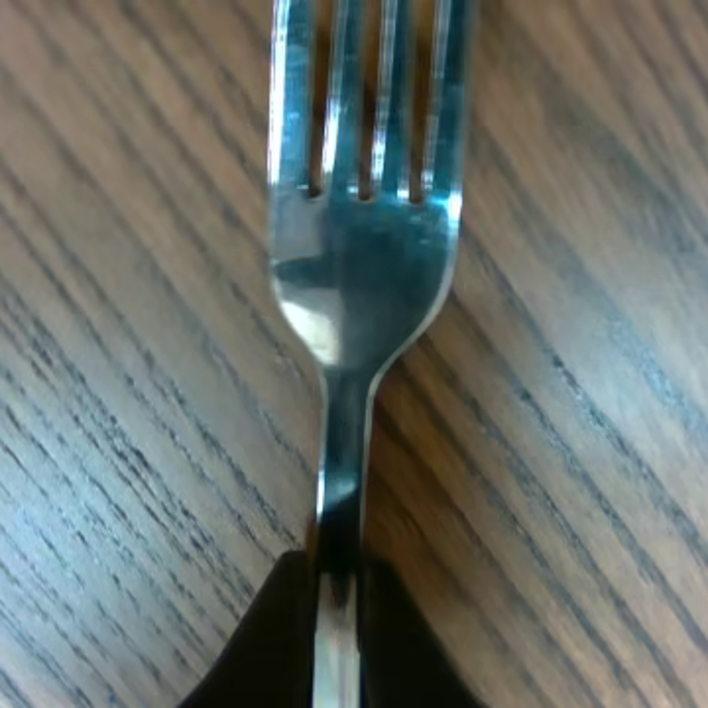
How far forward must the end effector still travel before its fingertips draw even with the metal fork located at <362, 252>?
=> 12 millimeters
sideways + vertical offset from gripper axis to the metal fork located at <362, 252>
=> right: 4 millimeters and up: 47 millimeters
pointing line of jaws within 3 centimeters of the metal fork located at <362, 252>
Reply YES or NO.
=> NO
